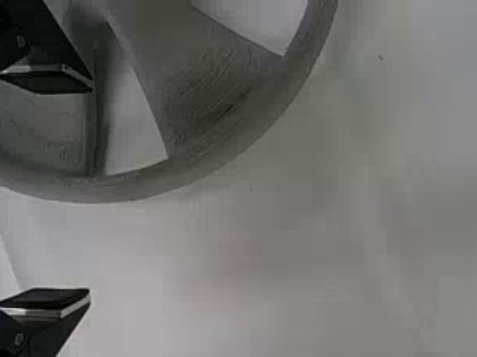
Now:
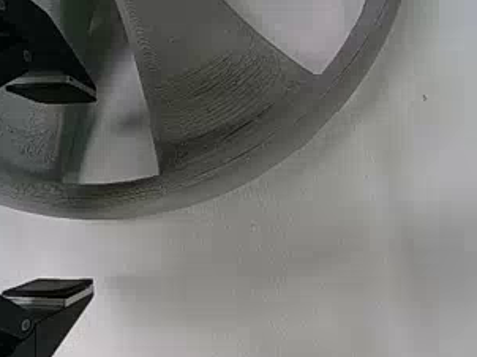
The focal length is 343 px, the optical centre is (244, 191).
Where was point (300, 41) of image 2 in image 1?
[265, 27]
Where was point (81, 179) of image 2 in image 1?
[106, 172]
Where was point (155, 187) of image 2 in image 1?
[162, 170]
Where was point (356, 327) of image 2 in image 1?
[346, 261]
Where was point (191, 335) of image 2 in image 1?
[214, 286]
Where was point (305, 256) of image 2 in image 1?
[296, 209]
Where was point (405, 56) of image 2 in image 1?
[358, 23]
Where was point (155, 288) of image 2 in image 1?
[179, 253]
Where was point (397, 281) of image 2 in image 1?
[376, 218]
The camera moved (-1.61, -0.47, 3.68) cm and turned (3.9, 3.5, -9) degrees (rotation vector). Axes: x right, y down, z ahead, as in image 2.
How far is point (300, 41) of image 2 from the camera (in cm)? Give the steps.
Match in image 1: (265, 27)
Lens distortion: small
Corrected for the turn = (265, 27) rotated by (-3.9, -3.5, 9) degrees = (267, 59)
Disparity in x = 267 - 300 = -33 px
Pixels from centre = 267 - 244 = 23 px
Depth = (focal length * move right - pixels from centre * move ahead) / disparity = (343 * (-1.61) - 23 * 3.68) / (-33) = (-552.23 - 84.64) / (-33) = -636.87 / (-33) = 19.3 cm
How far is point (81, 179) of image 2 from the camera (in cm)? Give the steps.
Match in image 1: (106, 172)
Lens distortion: small
Corrected for the turn = (106, 172) rotated by (-3.9, -3.5, 9) degrees = (85, 172)
Disparity in y = 172 - 179 = -7 px, too small to triangulate
Depth by eye ~ 18.9 cm
